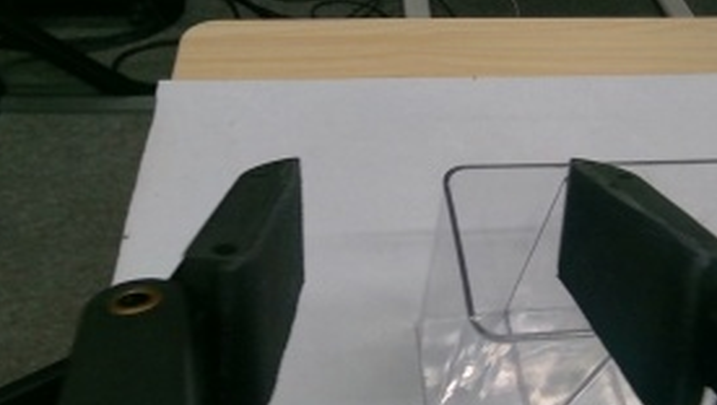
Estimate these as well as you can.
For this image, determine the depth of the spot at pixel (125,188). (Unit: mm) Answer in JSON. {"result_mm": 1117}
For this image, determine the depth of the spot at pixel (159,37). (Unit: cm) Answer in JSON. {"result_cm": 140.1}
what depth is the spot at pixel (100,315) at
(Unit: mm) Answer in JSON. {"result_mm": 71}
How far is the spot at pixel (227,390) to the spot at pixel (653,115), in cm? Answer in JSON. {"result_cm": 34.6}
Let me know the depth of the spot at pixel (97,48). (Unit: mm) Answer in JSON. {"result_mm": 1362}
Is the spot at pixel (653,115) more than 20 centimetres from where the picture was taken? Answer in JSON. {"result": true}
